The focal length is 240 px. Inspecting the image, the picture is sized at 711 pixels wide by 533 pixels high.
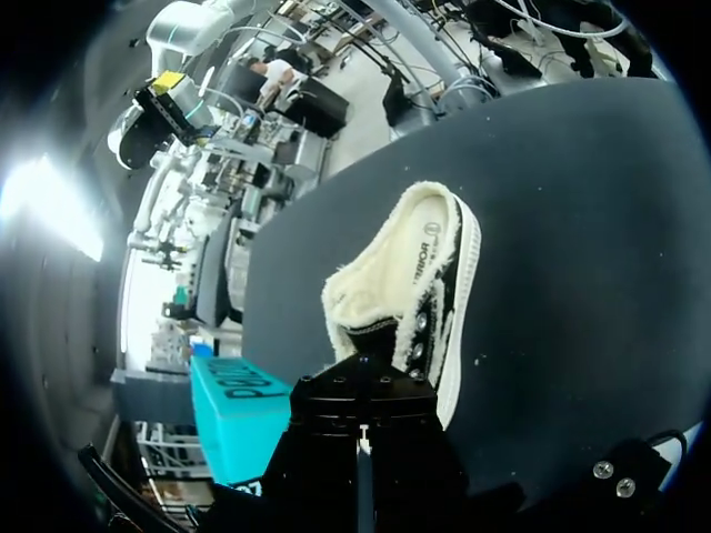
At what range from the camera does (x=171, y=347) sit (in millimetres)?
3735

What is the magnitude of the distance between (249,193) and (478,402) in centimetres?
324.2

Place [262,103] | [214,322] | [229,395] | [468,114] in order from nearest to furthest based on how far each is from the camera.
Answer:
[468,114] < [229,395] < [214,322] < [262,103]

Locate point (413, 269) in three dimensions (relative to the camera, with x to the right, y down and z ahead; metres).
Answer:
(0.046, -0.003, 0.204)

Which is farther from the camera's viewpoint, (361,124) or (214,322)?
(361,124)

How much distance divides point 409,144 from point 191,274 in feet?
11.78

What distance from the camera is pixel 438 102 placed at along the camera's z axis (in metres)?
0.72

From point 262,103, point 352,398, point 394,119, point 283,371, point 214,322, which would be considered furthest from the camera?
point 262,103

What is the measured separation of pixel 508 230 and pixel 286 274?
15.57 inches

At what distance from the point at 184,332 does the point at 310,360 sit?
535.5cm

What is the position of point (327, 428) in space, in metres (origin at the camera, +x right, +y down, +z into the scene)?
(-0.012, 0.052, 0.066)

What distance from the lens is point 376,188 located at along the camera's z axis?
312mm

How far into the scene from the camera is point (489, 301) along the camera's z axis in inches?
7.16

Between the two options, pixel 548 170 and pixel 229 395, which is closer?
pixel 548 170

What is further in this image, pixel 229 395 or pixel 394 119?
pixel 394 119

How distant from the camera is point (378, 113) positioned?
5.106 feet

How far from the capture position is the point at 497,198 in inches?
7.44

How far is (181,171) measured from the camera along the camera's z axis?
1203 mm

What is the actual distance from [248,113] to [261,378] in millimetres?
2329

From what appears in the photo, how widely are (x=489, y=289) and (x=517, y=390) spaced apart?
9.3 cm

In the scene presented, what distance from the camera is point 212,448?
42.0 centimetres

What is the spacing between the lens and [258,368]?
47.8cm

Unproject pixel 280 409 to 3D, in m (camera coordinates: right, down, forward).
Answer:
(-0.106, 0.178, 0.257)
